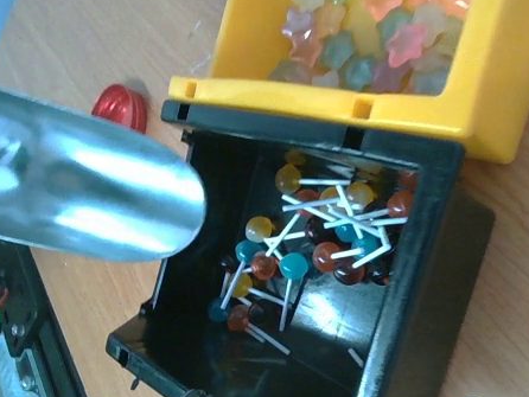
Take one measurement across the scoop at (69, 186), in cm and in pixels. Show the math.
Real span ≈ 5.8 cm
Edges: (55, 248), (87, 116)
Span in the image = sqrt((87 - 55)^2 + (248 - 116)^2) = 136 px
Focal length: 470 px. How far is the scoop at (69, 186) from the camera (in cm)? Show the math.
Depth = focal length * real span / span in the image = 470 * 5.8 / 136 = 20.0 cm
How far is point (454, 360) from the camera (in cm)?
19.9
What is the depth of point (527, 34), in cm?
15.4
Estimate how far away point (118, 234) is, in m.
0.202
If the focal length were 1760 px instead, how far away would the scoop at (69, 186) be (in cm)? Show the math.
Depth = focal length * real span / span in the image = 1760 * 5.8 / 136 = 75.1 cm
